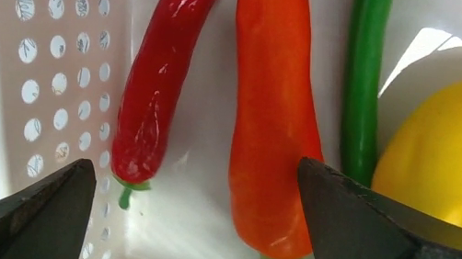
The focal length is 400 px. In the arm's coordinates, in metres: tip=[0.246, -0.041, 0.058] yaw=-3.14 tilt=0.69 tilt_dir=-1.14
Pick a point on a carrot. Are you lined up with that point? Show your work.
Carrot: pixel (276, 130)
Where the gripper would land if it went straight down: (231, 130)
Gap right in the picture ≈ 0.028 m
Gap up in the picture ≈ 0.014 m
Picture right, in the arm's axes = (cos(yaw), sin(yaw)) = (cos(-3.14), sin(-3.14)) = (-1.000, -0.002)
Picture up, in the arm's axes = (-sin(yaw), cos(yaw)) = (0.002, -1.000)
Move = gap right × picture right + gap up × picture up = 0.028 × (-1.000, -0.002) + 0.014 × (0.002, -1.000) = (-0.028, -0.014) m
Goal = tip + move = (0.246, -0.041) + (-0.028, -0.014) = (0.218, -0.055) m
Distance to move = √((-0.028)² + (-0.014)²) = 0.031 m
Lined up (within 0.02 m)? 0.031 ≥ 0.02, so no
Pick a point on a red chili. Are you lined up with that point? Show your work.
Red chili: pixel (160, 66)
Where the gripper would land if it went straight down: (231, 130)
Gap right in the picture ≈ -0.021 m
Gap up in the picture ≈ 0.035 m
Picture right, in the arm's axes = (cos(yaw), sin(yaw)) = (cos(-3.14), sin(-3.14)) = (-1.000, -0.002)
Picture up, in the arm's axes = (-sin(yaw), cos(yaw)) = (0.002, -1.000)
Move = gap right × picture right + gap up × picture up = -0.021 × (-1.000, -0.002) + 0.035 × (0.002, -1.000) = (0.021, -0.035) m
Goal = tip + move = (0.246, -0.041) + (0.021, -0.035) = (0.267, -0.076) m
Distance to move = √(0.021² + (-0.035)²) = 0.041 m
Lined up (within 0.02 m)? 0.041 ≥ 0.02, so no
